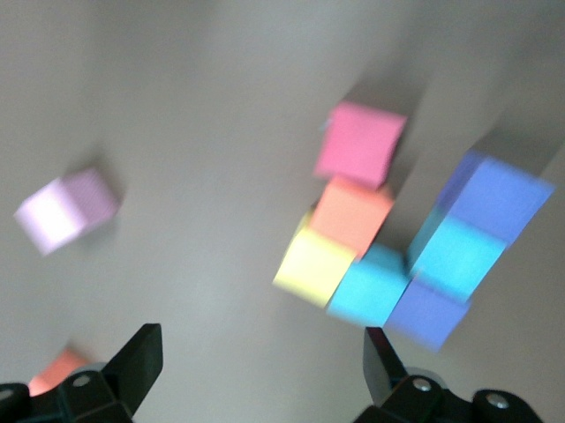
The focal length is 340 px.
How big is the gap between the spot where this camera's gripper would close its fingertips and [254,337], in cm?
31.1

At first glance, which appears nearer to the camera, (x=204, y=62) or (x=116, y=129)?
(x=204, y=62)

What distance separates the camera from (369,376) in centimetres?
14.0

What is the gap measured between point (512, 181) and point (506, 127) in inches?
2.82

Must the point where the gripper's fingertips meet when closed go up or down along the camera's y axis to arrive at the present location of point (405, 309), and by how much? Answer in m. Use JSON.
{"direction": "down", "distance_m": 0.031}

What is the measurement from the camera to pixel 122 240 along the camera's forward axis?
1.455ft

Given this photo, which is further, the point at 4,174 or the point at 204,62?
the point at 4,174

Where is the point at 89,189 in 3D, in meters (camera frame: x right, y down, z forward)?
(-0.235, -0.031, 0.409)

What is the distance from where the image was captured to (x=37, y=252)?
47.7cm

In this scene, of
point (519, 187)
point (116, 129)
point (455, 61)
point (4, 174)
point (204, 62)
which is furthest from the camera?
point (4, 174)

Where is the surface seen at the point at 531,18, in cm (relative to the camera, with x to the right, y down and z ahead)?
(21.0, -16.9, 29.1)

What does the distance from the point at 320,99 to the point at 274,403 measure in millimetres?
418

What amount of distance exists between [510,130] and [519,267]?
0.479ft

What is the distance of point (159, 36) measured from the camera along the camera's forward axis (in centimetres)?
35.0

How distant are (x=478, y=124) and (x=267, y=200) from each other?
22.5 centimetres

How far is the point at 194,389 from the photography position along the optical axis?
51.0 cm

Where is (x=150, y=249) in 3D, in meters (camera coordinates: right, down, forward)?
(-0.174, 0.045, 0.440)

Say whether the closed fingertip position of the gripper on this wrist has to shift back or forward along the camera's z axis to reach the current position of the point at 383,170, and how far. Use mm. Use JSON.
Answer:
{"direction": "forward", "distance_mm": 137}

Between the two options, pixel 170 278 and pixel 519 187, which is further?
pixel 170 278

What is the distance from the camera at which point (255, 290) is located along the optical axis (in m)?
0.431

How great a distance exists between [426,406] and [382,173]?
0.231m

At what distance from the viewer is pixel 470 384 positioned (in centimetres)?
42.0

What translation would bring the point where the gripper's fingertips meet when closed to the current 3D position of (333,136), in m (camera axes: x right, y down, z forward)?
(0.053, -0.132, 0.137)

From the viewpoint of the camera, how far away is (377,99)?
0.333 metres

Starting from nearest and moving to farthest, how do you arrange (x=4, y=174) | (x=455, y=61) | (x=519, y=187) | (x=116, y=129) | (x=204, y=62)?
(x=519, y=187) → (x=455, y=61) → (x=204, y=62) → (x=116, y=129) → (x=4, y=174)

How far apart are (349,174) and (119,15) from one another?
0.944 feet

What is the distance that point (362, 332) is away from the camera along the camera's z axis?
0.423m
